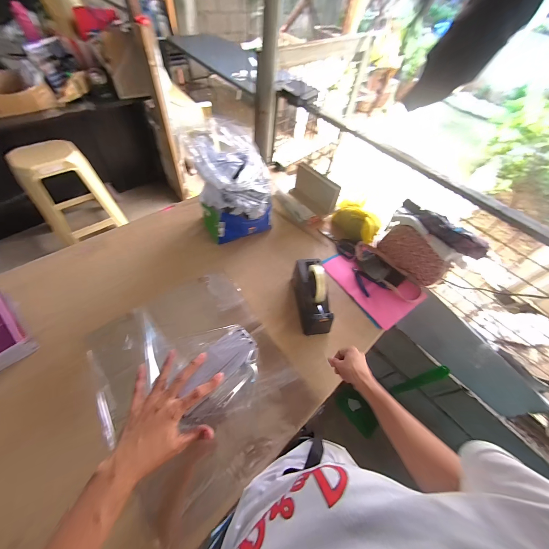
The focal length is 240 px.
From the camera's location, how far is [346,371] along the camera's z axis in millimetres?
514

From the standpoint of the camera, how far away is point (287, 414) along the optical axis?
56.1 cm

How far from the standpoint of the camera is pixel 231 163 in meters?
0.61

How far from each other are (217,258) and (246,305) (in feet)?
0.72

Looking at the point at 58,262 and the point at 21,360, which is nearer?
the point at 21,360

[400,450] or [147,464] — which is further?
[400,450]

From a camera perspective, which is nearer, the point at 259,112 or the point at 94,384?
the point at 94,384

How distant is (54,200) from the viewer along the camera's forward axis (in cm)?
194.1

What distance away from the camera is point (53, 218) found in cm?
176.0

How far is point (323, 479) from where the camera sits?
22.3 cm

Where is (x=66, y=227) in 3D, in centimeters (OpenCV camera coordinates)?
(-162.4, -36.8, 185.4)

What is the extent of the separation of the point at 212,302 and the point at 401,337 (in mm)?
892

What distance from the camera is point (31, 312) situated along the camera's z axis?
60.4 centimetres

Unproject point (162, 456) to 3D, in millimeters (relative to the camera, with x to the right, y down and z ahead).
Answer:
(-148, 241, 313)

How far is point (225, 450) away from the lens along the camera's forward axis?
0.52 meters

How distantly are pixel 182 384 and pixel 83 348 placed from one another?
0.44 meters

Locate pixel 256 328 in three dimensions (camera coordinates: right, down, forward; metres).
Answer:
(-0.051, 0.152, 0.663)

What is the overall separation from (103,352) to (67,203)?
7.087ft

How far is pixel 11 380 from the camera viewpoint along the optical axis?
555mm

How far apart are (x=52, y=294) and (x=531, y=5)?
158.2cm

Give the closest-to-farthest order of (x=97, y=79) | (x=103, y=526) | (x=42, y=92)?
1. (x=103, y=526)
2. (x=42, y=92)
3. (x=97, y=79)

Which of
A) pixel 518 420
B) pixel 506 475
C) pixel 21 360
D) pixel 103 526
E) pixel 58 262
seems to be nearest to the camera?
pixel 506 475

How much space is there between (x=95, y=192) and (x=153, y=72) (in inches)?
37.15
